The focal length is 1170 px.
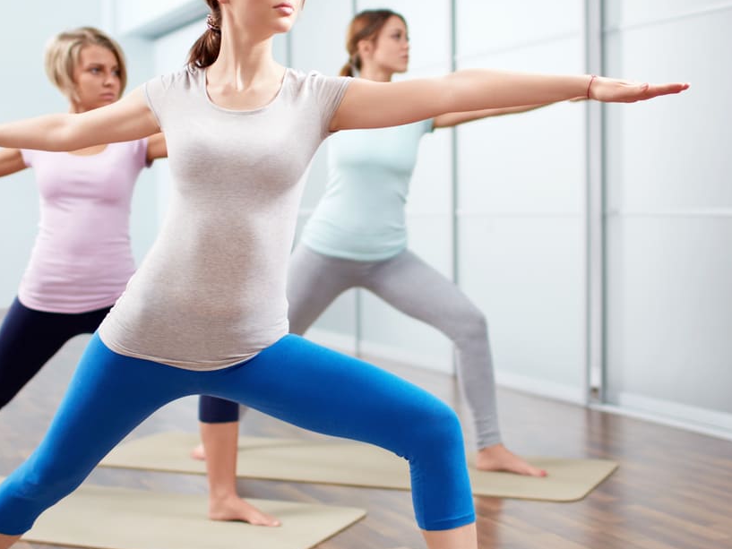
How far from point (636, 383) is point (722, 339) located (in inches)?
21.9

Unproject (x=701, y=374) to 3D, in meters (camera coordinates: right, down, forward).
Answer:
(1.22, 0.36, 4.24)

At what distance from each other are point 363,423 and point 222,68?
0.61 metres

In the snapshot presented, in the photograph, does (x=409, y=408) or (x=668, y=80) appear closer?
(x=409, y=408)

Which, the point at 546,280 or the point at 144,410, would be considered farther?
the point at 546,280

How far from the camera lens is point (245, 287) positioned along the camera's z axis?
1841mm

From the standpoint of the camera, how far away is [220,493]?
2985 millimetres

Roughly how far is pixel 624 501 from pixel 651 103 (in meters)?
1.87

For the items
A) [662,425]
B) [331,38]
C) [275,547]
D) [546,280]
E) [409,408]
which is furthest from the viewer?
[331,38]

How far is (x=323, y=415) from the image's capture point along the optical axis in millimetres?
1838

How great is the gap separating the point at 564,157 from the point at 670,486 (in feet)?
6.28

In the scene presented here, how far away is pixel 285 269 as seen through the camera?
191 centimetres

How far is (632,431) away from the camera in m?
4.19

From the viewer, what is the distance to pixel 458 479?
1.84 meters

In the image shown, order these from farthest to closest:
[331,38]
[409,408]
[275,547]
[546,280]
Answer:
[331,38] → [546,280] → [275,547] → [409,408]

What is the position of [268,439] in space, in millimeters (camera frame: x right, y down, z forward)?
(-343, 579, 4130)

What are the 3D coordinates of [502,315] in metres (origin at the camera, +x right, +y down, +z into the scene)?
(0.62, 0.19, 5.37)

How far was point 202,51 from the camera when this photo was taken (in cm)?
196

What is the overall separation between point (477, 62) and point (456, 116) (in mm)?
2398

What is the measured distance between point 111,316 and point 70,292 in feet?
3.78

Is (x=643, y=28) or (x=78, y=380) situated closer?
(x=78, y=380)

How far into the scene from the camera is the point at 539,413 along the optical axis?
15.1 ft

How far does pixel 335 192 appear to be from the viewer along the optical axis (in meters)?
3.42
